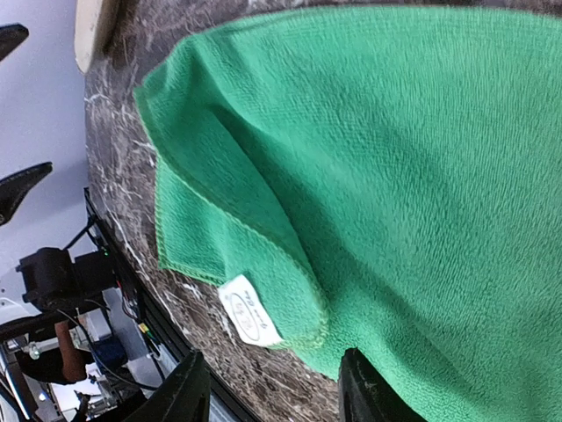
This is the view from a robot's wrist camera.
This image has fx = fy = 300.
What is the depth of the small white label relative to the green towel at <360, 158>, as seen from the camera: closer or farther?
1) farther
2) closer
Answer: 1) farther
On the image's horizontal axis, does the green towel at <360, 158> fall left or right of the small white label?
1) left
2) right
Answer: 2) right
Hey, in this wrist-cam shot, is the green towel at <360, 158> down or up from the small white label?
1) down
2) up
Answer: 2) up
